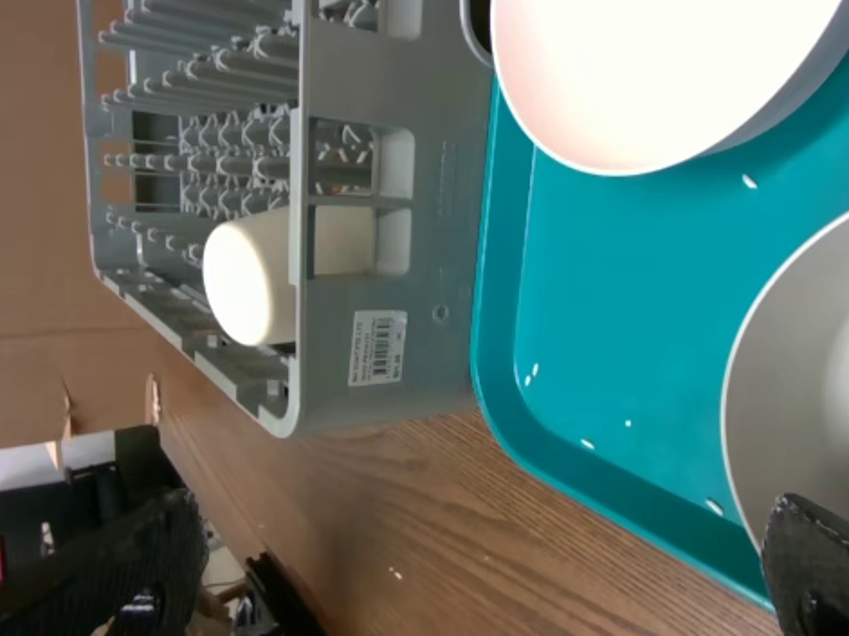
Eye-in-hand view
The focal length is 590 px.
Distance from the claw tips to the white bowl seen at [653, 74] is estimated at 172 mm.
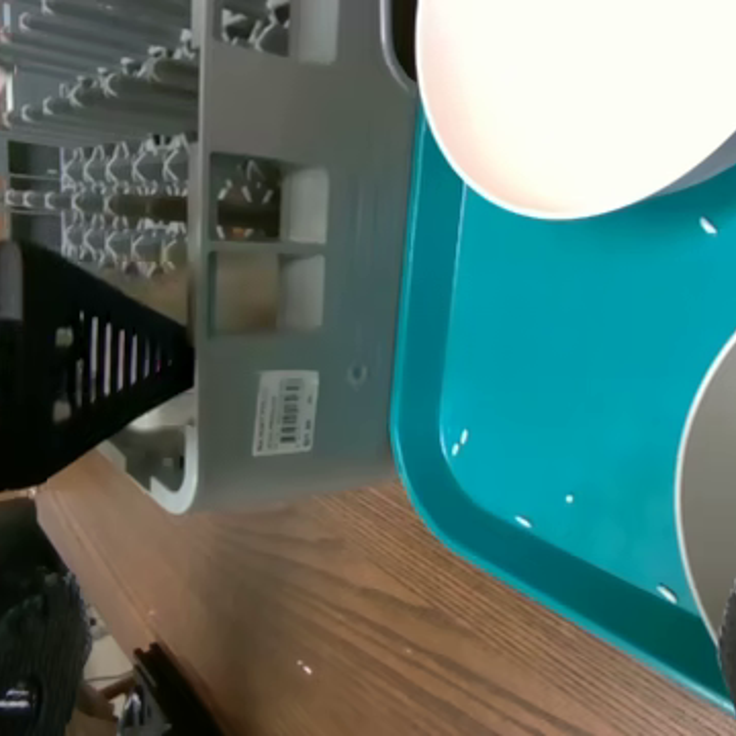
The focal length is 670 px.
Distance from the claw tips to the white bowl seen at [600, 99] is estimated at 173 mm.
